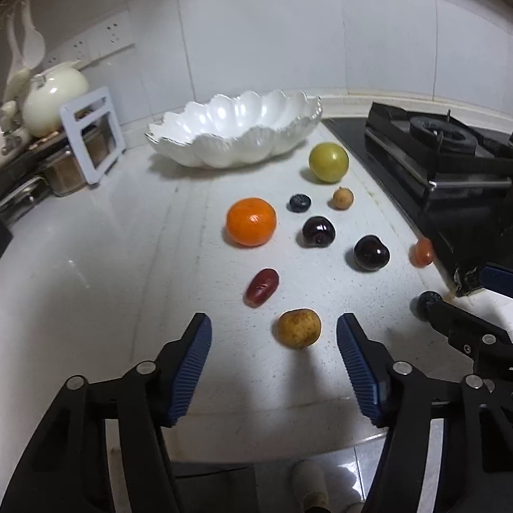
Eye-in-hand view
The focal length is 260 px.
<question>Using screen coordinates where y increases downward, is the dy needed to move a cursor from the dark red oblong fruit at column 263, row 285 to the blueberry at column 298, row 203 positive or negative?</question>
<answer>negative</answer>
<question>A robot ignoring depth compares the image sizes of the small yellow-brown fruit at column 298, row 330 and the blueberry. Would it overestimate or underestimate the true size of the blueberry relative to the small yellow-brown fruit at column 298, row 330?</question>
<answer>underestimate</answer>
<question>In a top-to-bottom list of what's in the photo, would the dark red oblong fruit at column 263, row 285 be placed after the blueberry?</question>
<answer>yes</answer>
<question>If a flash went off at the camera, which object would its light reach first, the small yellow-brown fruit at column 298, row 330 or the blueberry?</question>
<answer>the small yellow-brown fruit</answer>
